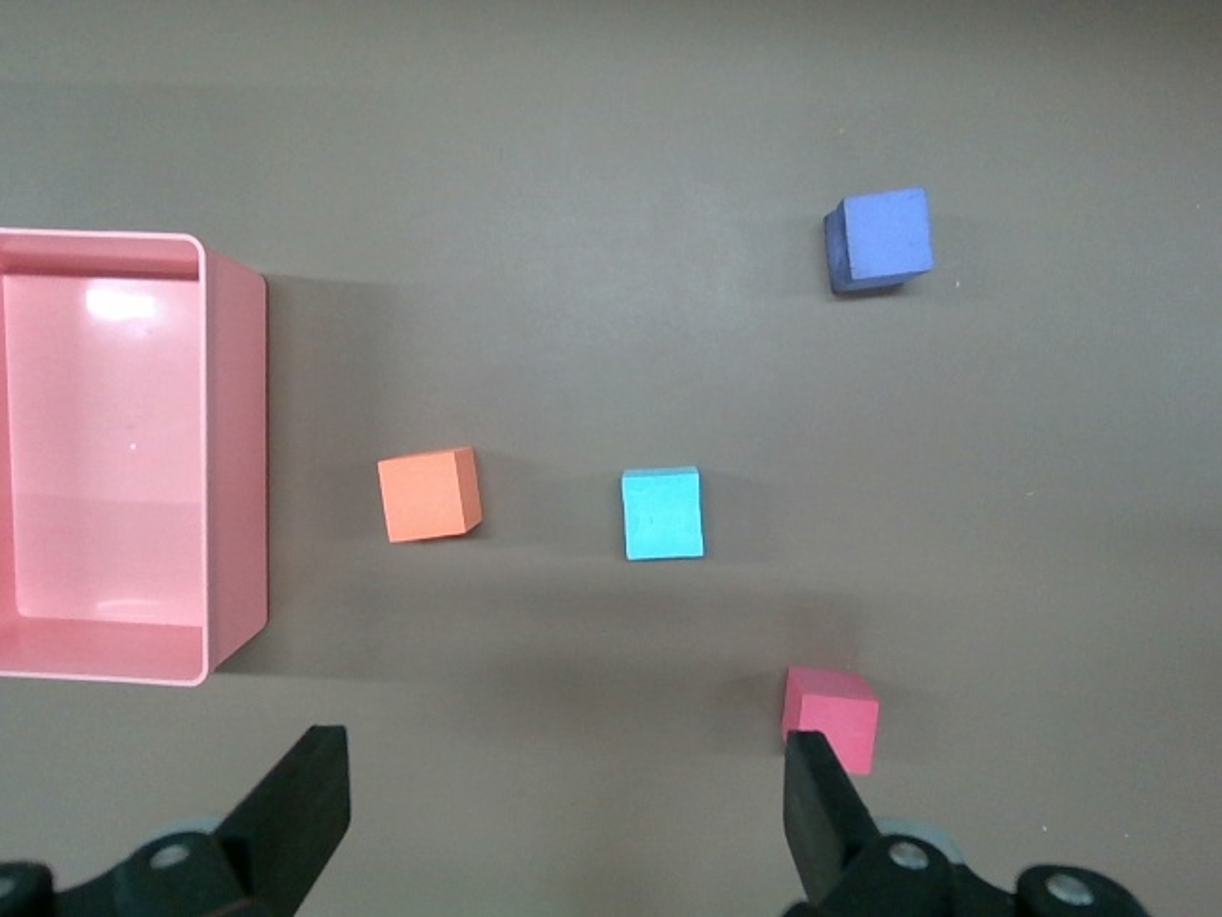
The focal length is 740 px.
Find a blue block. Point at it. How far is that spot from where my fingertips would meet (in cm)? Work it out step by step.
Where the fingertips would meet: at (570, 746), depth ≈ 16.4 cm
Blue block: at (663, 526), depth ≈ 54.9 cm
Forward = object depth − fingertip depth = 54.9 − 16.4 = 38.5 cm
Right of the fingertips ≈ 4.5 cm
Down from the fingertips ≈ -1.8 cm
Straight-line distance = √(forward² + right² + down²) = √(38.5² + 4.5² + (-1.8)²) = 38.8 cm
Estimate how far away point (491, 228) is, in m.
0.594
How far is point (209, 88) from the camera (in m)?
0.593
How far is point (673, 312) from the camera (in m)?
0.594
